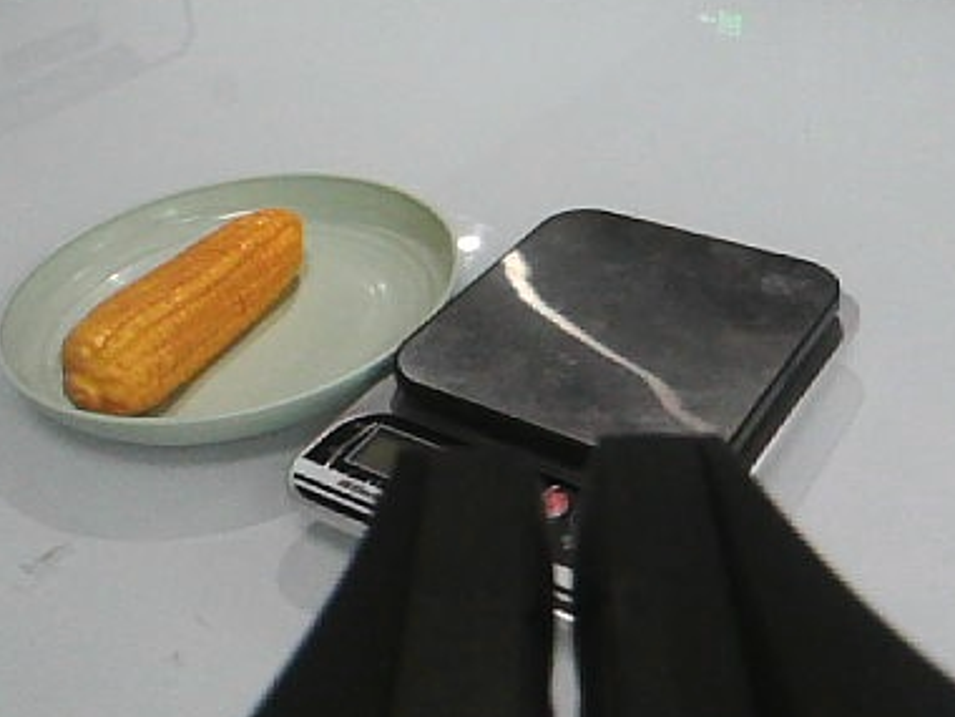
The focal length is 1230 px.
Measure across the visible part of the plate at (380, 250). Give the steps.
Physical size ≈ 19.2 cm
Endpoints: (3, 367), (457, 254)
Size in pixels = √((457 − 3)² + (367 − 254)²) = 468 px
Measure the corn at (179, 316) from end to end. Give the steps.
Physical size ≈ 13.0 cm
Endpoints: (69, 399), (303, 224)
Size in pixels = √((303 − 69)² + (399 − 224)²) = 292 px
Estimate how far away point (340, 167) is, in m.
0.70
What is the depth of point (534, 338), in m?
0.47
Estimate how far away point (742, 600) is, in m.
0.09
